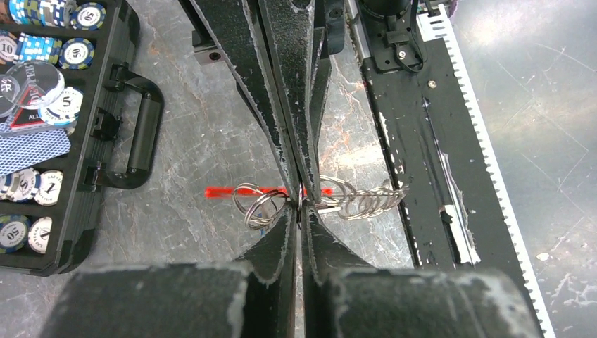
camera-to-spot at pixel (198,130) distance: 15in
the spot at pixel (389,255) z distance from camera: 14in
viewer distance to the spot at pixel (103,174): 13in
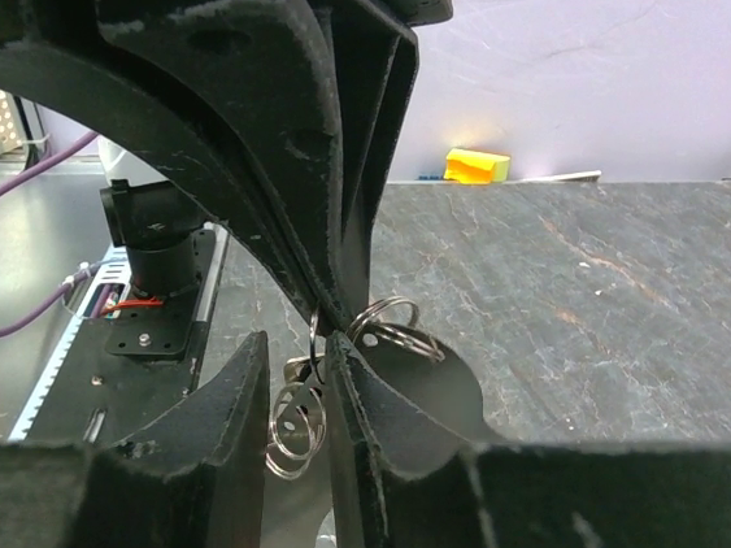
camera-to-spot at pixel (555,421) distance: 18in
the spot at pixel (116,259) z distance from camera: 23in
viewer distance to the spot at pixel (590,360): 20in
